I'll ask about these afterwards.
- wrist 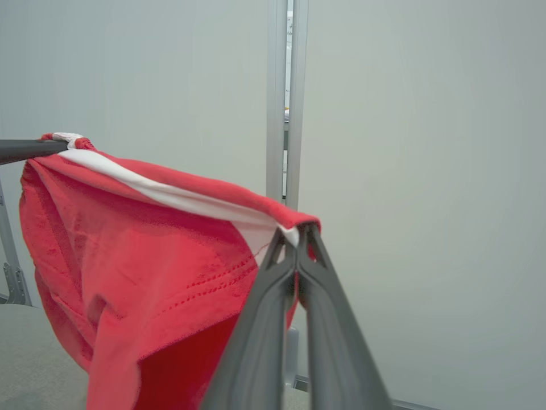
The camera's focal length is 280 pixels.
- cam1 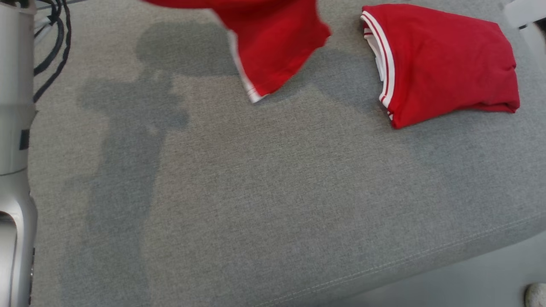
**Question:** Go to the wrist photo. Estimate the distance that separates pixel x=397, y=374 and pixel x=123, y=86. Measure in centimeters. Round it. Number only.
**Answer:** 92

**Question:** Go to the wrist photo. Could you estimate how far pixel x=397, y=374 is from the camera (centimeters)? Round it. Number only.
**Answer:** 64

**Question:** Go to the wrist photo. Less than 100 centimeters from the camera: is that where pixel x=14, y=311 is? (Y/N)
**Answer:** Y

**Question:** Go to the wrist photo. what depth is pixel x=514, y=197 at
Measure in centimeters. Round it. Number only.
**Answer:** 48

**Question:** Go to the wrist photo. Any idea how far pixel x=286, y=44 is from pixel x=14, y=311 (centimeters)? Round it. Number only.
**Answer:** 73

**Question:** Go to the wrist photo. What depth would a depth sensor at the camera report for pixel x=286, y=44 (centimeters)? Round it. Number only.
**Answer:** 50

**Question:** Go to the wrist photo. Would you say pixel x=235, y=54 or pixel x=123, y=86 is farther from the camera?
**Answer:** pixel x=123, y=86

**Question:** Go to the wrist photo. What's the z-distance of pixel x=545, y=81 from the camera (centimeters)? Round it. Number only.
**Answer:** 43

